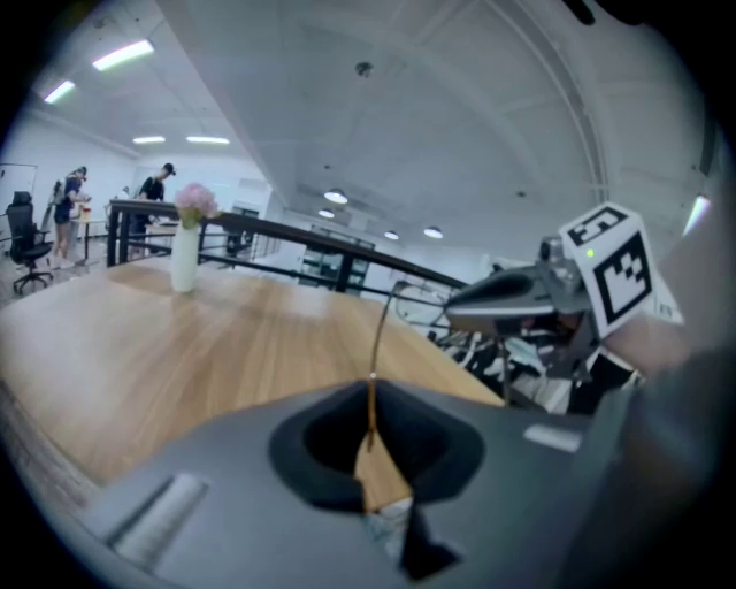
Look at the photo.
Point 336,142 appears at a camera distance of 293 cm.
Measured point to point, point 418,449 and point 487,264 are 619 cm apart.
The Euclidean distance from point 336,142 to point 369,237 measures 415 cm.
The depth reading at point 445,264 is 603 cm.
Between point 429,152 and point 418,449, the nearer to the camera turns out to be point 418,449.
